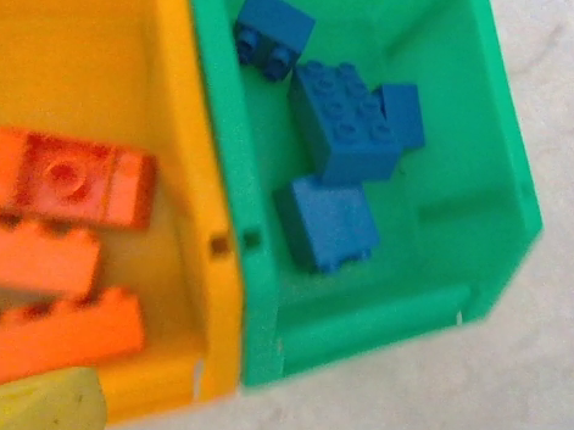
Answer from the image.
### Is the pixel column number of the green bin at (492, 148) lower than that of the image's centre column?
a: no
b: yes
a

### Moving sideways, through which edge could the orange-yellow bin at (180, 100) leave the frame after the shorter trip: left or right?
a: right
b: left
b

